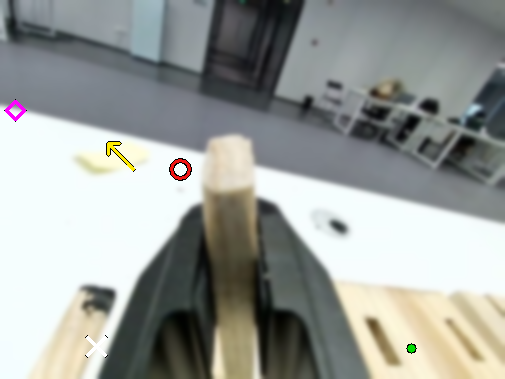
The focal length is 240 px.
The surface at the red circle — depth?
36.0 centimetres
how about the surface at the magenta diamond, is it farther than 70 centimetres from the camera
nope
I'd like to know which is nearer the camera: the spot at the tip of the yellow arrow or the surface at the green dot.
the surface at the green dot
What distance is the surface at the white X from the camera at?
15.4 centimetres
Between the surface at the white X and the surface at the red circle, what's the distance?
24.7 centimetres
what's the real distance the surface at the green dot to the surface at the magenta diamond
57.1 centimetres
